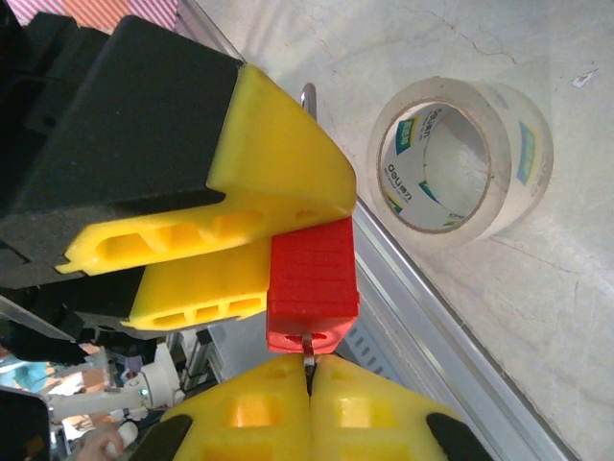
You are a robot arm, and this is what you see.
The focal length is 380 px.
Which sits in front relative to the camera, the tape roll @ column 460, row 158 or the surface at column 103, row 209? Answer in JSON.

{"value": "surface at column 103, row 209"}

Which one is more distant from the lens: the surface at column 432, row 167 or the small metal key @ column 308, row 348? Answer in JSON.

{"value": "surface at column 432, row 167"}

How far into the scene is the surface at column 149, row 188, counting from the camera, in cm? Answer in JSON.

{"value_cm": 6.6}

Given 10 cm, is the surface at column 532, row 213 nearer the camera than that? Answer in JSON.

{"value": false}

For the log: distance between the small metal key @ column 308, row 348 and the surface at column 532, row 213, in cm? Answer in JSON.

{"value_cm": 19.8}

